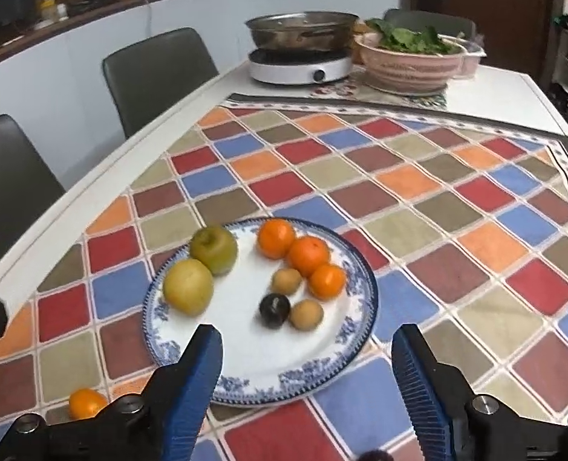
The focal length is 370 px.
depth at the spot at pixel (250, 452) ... 23.7 cm.
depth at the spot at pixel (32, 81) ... 83.8 cm.
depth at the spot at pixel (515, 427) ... 6.1 cm.
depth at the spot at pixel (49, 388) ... 27.8 cm.
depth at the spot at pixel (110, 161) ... 60.4 cm.
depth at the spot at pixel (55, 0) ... 111.1 cm.
